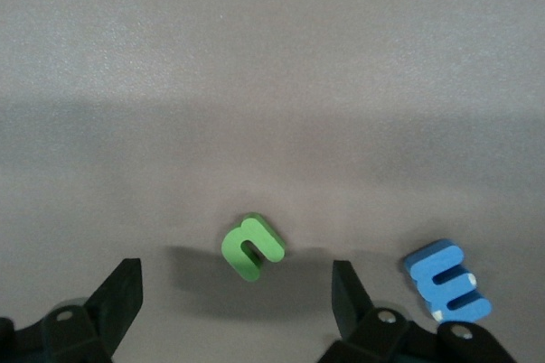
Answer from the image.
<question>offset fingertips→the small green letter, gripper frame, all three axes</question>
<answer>right 0.008 m; up 0.027 m; back 0.008 m</answer>
